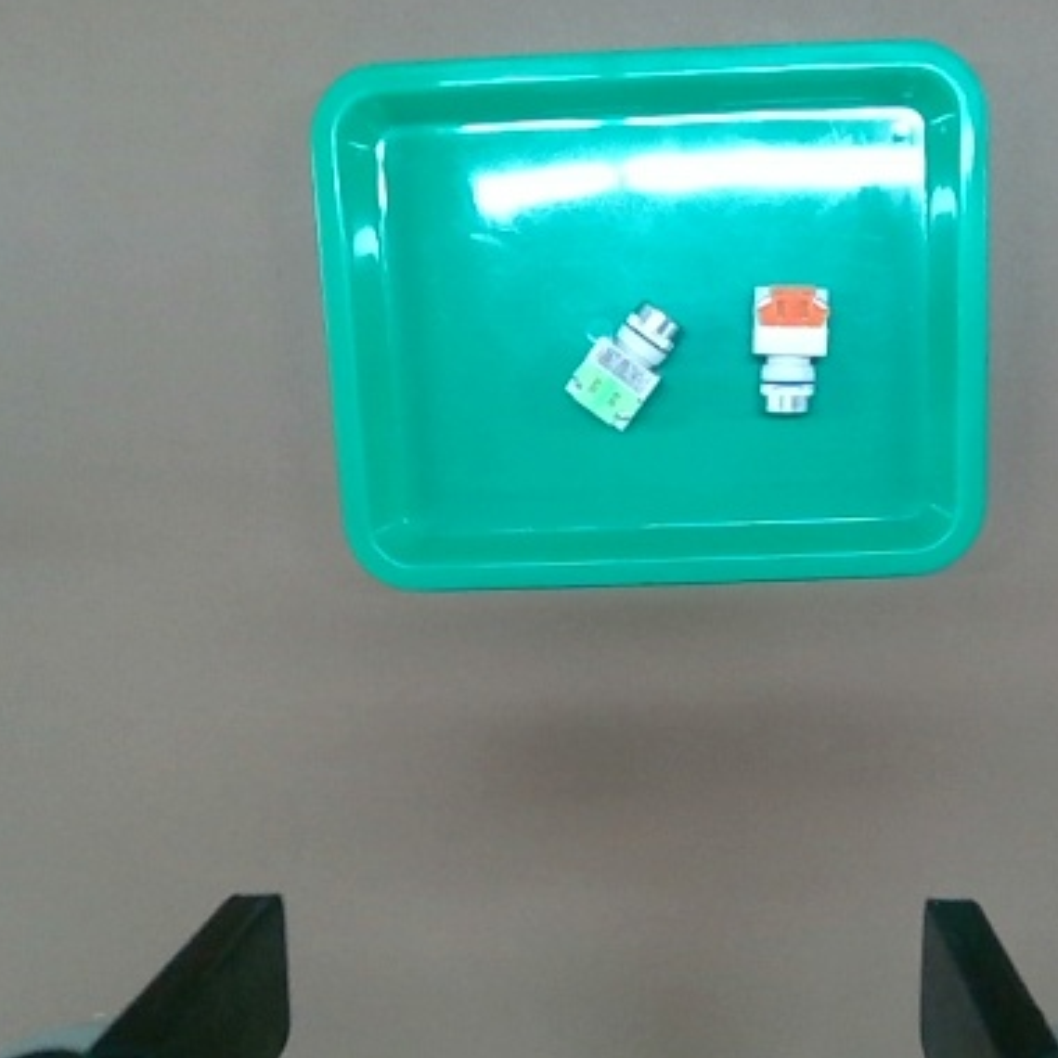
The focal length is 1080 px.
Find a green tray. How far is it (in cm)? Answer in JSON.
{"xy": [510, 204], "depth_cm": 56.0}
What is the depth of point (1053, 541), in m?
0.579
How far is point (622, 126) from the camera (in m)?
0.552
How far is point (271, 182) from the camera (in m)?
0.560
